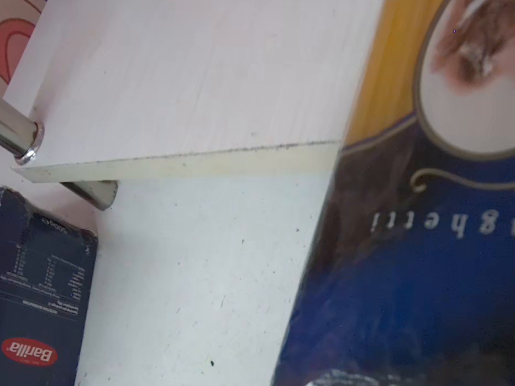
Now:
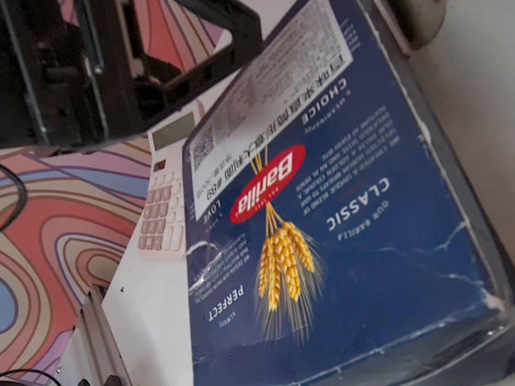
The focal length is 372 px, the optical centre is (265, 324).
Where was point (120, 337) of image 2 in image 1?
out of view
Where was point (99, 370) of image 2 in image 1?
out of view
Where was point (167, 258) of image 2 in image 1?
out of view
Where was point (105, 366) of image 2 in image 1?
out of view
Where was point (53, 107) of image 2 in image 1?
out of view
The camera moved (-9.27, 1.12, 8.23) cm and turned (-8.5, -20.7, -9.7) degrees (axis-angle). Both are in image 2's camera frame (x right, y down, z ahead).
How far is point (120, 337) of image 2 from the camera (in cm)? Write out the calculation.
Same point in image 1: out of view, so can't triangulate
Depth ≈ 45.5 cm
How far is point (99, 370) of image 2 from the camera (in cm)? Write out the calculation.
Same point in image 1: out of view, so can't triangulate
Depth ≈ 47.2 cm
